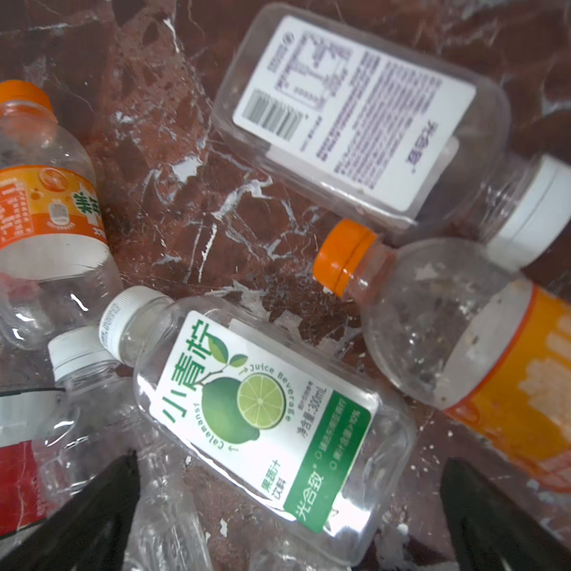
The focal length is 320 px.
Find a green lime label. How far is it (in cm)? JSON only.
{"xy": [248, 401], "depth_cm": 14.4}
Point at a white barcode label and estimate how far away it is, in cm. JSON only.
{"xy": [267, 112], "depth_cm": 15.1}
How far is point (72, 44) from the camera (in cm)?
24.6
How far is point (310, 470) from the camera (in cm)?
13.2
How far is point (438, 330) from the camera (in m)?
0.11
